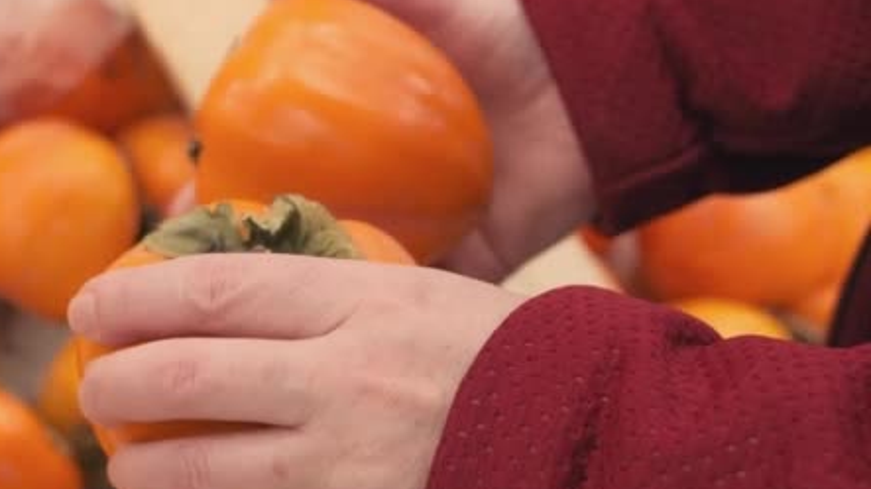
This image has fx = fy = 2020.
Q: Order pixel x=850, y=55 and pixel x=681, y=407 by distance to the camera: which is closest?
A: Pixel x=681, y=407
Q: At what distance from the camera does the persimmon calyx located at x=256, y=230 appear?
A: 517 mm
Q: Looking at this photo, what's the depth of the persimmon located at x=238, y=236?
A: 520 mm
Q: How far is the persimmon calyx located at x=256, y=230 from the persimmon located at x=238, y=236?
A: 5 mm
